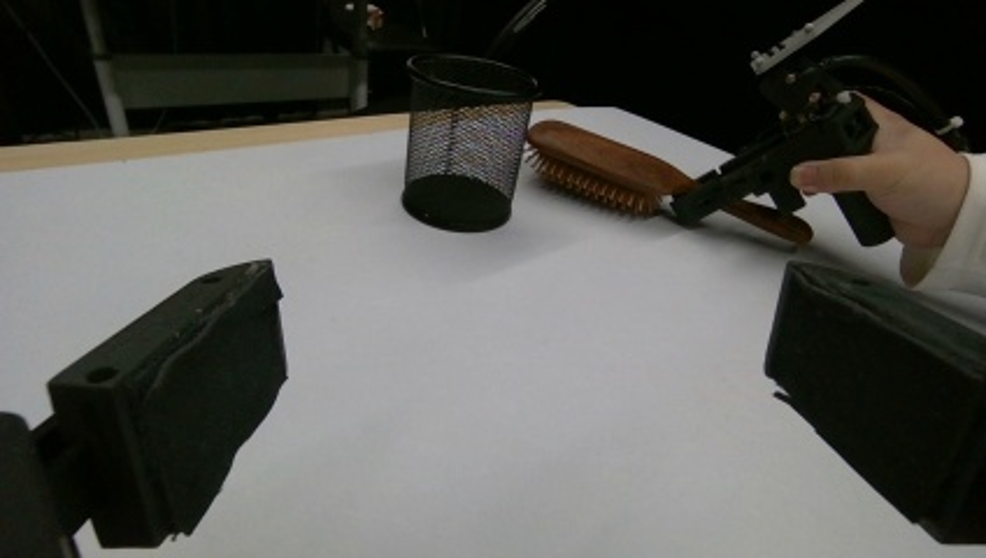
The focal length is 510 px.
<question>Distance of the cup from the lens? Reply in plain English.</question>
<answer>The cup sits 30.0 centimetres from the camera.</answer>
<question>Looking at this picture, how long is the cup? Reply in plain English.</question>
<answer>Lengthwise, the cup comes in at around 12.5 centimetres.</answer>
<question>Would the cup go between two walls 3 centimetres apart?</question>
<answer>No.</answer>
